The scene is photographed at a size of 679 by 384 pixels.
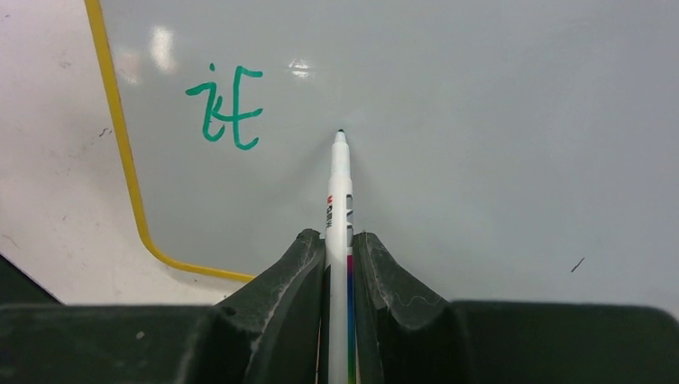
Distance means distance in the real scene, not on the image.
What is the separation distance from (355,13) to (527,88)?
0.249ft

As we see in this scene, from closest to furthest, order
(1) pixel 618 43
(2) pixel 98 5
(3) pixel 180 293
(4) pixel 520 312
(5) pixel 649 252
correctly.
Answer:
1. (4) pixel 520 312
2. (1) pixel 618 43
3. (2) pixel 98 5
4. (5) pixel 649 252
5. (3) pixel 180 293

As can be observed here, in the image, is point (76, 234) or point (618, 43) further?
point (76, 234)

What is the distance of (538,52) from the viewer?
0.493 feet

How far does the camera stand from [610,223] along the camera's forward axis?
0.600ft

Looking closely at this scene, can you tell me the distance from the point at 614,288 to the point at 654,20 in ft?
0.439

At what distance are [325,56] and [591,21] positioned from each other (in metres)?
0.102

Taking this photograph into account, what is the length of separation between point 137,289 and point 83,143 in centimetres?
12.7

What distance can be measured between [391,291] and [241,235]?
15.3cm

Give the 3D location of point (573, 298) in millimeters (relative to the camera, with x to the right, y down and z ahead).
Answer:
(127, 58, 210)

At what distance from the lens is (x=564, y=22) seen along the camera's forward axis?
144 millimetres

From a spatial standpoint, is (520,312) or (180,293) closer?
(520,312)

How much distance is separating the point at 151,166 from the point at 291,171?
76 millimetres

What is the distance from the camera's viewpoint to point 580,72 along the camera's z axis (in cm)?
15.1

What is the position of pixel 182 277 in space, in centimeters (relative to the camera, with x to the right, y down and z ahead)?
(-10.5, 5.7, 26.4)

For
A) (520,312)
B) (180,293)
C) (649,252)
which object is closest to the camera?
(520,312)

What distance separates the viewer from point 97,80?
12.79 inches

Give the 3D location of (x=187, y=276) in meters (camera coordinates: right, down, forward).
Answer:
(-0.102, 0.057, 0.264)

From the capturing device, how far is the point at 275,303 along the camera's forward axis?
7.8 centimetres

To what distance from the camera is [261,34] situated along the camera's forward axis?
0.536 feet

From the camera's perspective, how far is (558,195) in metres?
0.180

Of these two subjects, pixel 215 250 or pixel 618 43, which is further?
pixel 215 250

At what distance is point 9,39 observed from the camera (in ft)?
1.117
